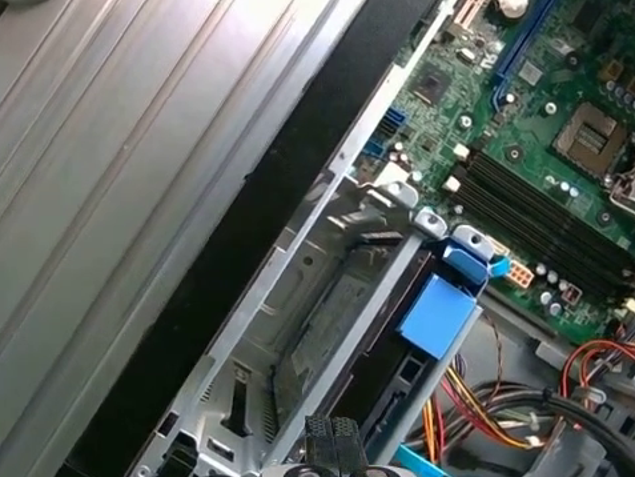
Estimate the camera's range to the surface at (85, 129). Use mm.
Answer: Roughly 336 mm.
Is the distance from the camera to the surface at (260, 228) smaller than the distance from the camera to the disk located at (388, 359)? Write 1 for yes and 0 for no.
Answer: 1
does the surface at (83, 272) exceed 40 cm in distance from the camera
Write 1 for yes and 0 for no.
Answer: 0
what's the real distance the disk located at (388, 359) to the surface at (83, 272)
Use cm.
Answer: Roughly 22.6 cm.
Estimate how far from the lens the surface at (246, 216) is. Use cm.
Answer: Roughly 17.4 cm.
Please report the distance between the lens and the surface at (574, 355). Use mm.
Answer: Roughly 338 mm.
